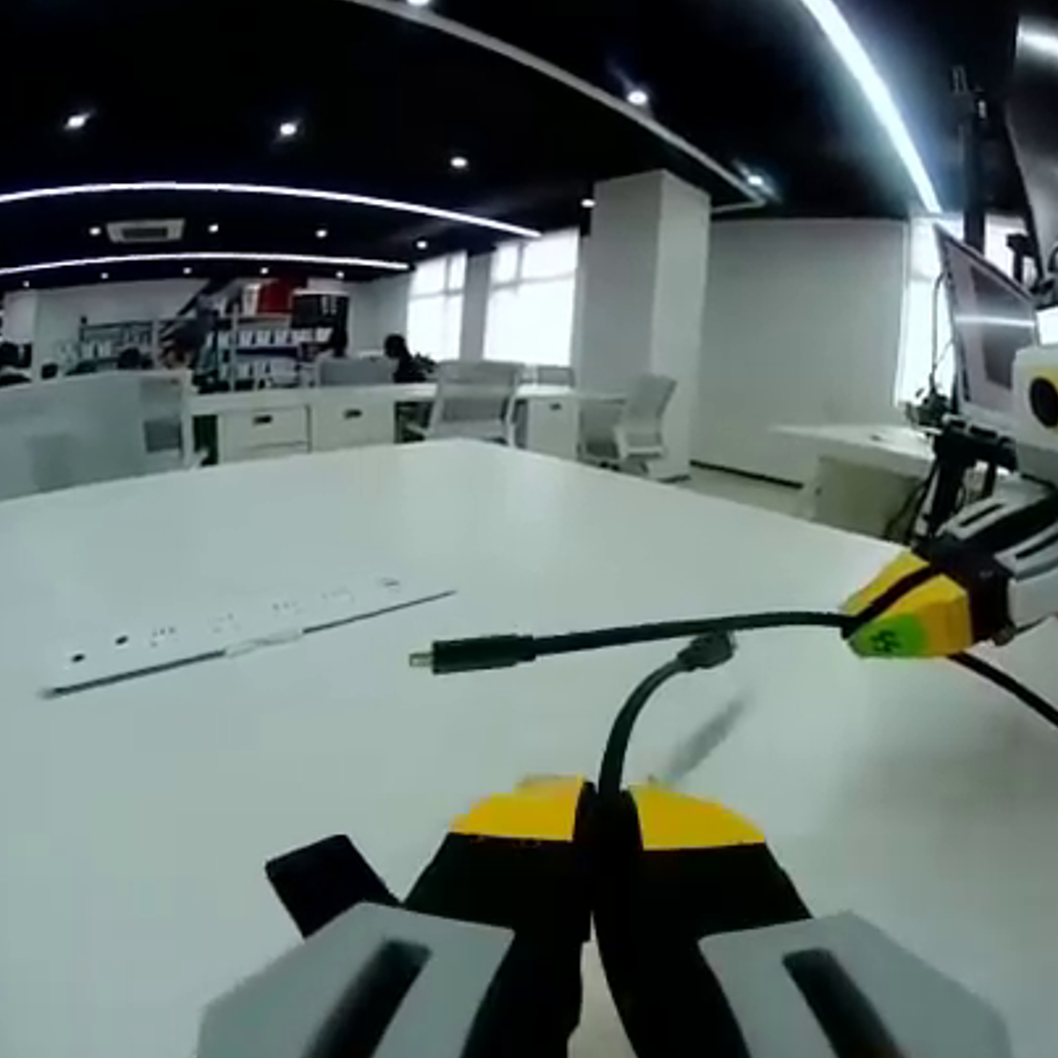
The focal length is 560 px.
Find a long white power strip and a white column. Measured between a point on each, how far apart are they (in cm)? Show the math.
Long white power strip: at (258, 623), depth ≈ 29.1 cm
White column: at (649, 229), depth ≈ 382.9 cm
Offset in the image plane ≈ 233.0 cm
Depth offset = 382.9 - 29.1 = 353.8 cm
Straight-line distance = sqrt(offset in the image plane^2 + depth offset^2) = sqrt(233.0^2 + 353.8^2) = 423.6 cm
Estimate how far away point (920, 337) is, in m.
3.72
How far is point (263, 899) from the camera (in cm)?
12.0
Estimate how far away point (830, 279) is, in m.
4.15
